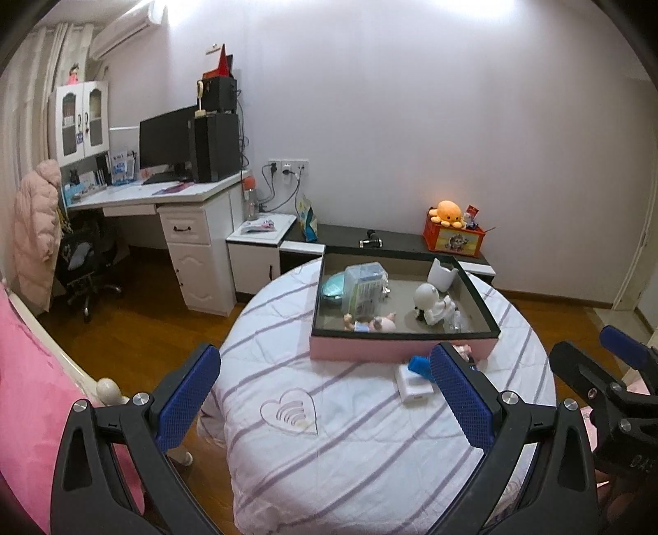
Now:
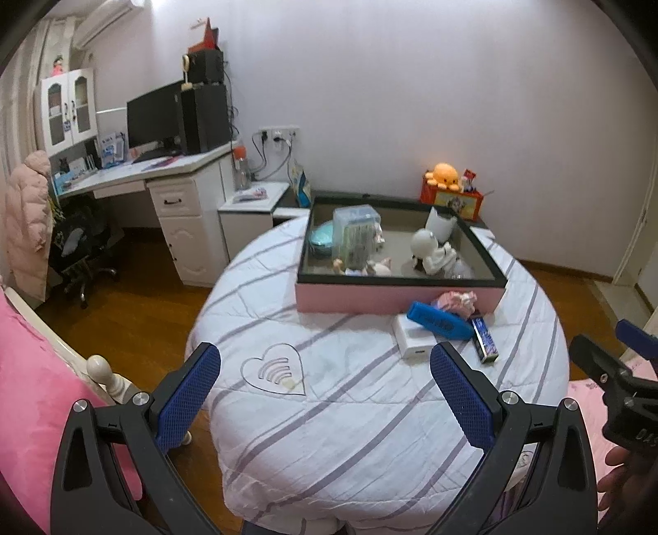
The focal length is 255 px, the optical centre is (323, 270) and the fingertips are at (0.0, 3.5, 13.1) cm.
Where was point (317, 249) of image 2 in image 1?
[328, 299]
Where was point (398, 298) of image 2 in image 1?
[400, 351]
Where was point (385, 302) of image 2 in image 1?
[389, 353]
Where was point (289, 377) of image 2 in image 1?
[303, 418]
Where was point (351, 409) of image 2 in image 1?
[357, 446]
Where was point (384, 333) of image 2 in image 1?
[387, 381]
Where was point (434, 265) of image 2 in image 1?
[434, 317]
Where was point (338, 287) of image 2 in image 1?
[347, 341]
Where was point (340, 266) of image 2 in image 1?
[350, 320]
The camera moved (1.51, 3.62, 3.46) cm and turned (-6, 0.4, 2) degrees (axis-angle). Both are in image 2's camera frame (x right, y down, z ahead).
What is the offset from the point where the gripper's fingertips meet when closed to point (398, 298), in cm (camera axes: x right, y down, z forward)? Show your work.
Match in image 1: (400, 351)
Lens distortion: too large to triangulate
Estimated depth ≈ 29.5 cm
Right of the camera ≈ 9.0 cm
Down from the camera ≈ 3.4 cm
Offset = (right, down, depth) − fingertips = (9.0, 3.4, 29.5) − (0.0, 3.5, 13.1) = (9.0, -0.1, 16.4) cm
Is that point where the fingertips would close? no
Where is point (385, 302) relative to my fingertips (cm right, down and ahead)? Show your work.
Match in image 1: (389, 353)
Lens distortion: too large to triangulate
Estimated depth ≈ 29.9 cm
Right of the camera ≈ 7.5 cm
Down from the camera ≈ 3.8 cm
Offset = (right, down, depth) − fingertips = (7.5, 3.8, 29.9) − (0.0, 3.5, 13.1) = (7.5, 0.3, 16.8) cm
Is that point where the fingertips would close? no
